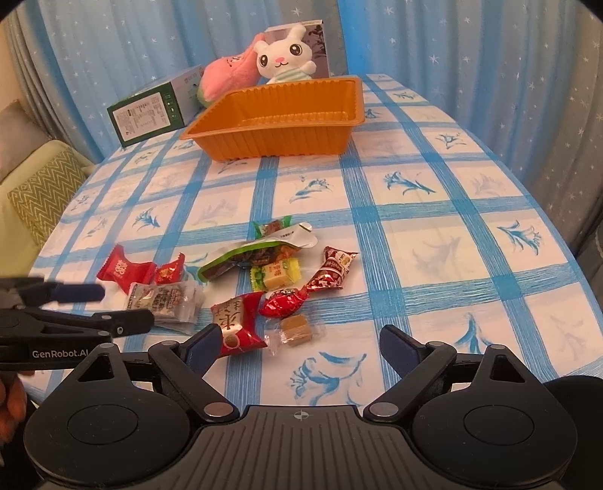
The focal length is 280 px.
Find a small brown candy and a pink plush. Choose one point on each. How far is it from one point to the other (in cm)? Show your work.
Small brown candy: pixel (297, 329), depth: about 20.7 cm
Pink plush: pixel (230, 75), depth: about 55.3 cm
Offset in the image plane: about 52.1 cm
Depth offset = 55.3 - 20.7 = 34.6 cm
Distance = sqrt(offset in the image plane^2 + depth offset^2) = sqrt(52.1^2 + 34.6^2) = 62.5 cm
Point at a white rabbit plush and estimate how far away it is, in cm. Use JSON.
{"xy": [282, 56], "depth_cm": 46.6}
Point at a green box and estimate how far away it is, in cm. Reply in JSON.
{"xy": [150, 117], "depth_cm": 55.0}
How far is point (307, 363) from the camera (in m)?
0.199
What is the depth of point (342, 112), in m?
0.470
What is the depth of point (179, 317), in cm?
22.3
